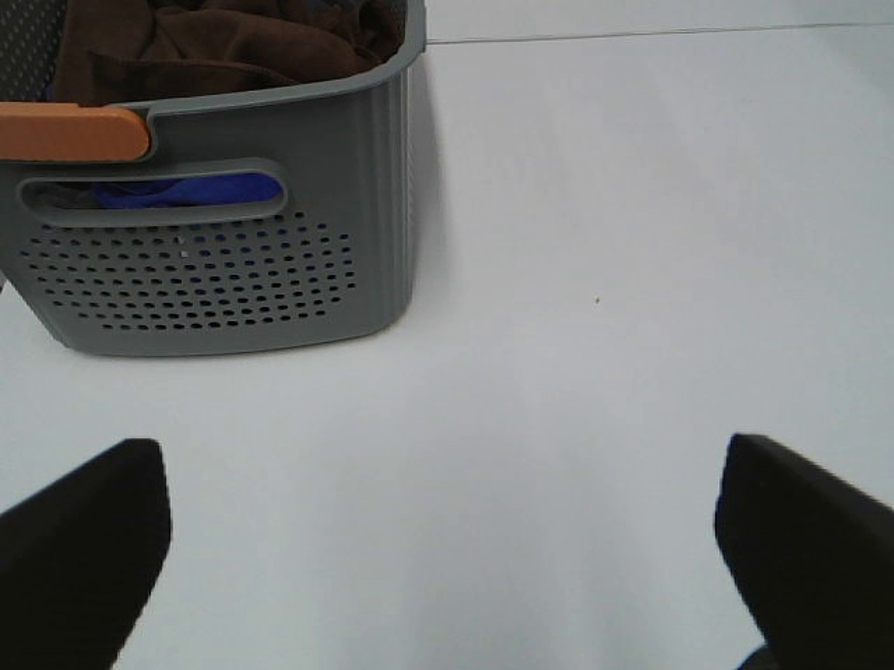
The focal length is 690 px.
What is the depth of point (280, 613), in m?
0.342
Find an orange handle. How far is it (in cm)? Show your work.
Location: (38, 131)
Edge pixels: (73, 161), (75, 104)
Size in the image = √((75 - 73)² + (161 - 104)²) = 57 px
Physical size ≈ 2.5 cm
Distance = focal length · physical size / size in the image = 690 · 2.5 / 57 = 30.3 cm
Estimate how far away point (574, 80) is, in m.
0.653
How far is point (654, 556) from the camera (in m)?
0.360
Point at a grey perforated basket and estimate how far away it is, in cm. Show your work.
Location: (309, 265)
Edge pixels: (30, 304), (407, 157)
Size in the image = √((407 - 30)² + (304 - 157)²) = 405 px
Physical size ≈ 23.2 cm
Distance = focal length · physical size / size in the image = 690 · 23.2 / 405 = 39.5 cm
